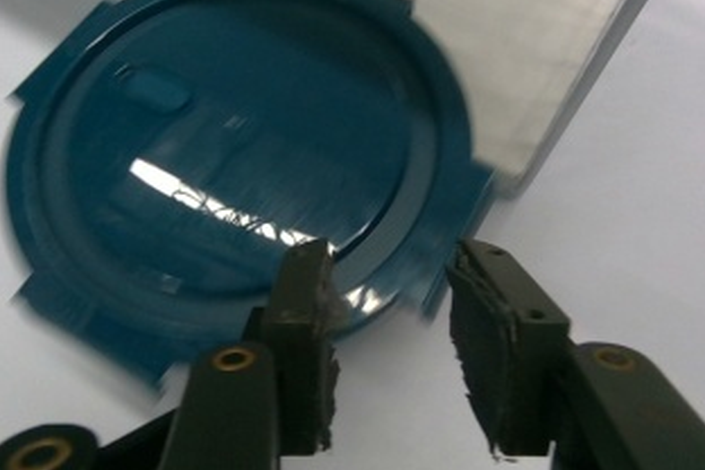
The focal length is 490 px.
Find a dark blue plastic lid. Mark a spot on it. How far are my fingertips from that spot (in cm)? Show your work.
Where the fingertips would meet: pixel (390, 281), depth ≈ 11.2 cm
Dark blue plastic lid: pixel (245, 120), depth ≈ 15.7 cm
Ahead = object depth − fingertip depth = 15.7 − 11.2 = 4.5 cm
Right of the fingertips ≈ -4.3 cm
Down from the fingertips ≈ -4.9 cm
Total distance = √(ahead² + right² + down²) = √(4.5² + (-4.3)² + (-4.9)²) = 7.9 cm
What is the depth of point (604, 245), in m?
0.213
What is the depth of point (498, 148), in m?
0.213
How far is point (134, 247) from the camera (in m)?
0.143
